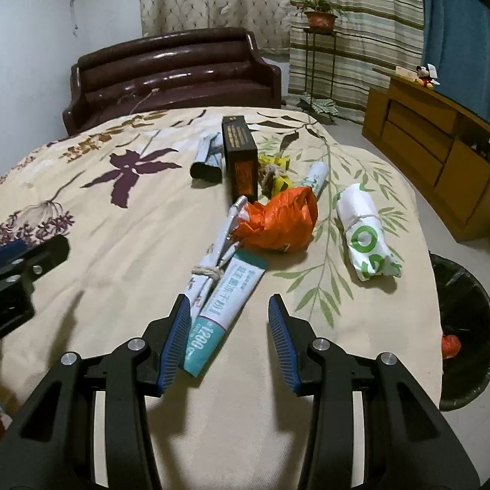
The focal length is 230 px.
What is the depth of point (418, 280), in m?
0.134
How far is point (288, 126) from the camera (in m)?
0.358
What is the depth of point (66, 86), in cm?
148.8
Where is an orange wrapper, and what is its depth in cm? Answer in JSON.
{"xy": [280, 225], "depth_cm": 14.1}
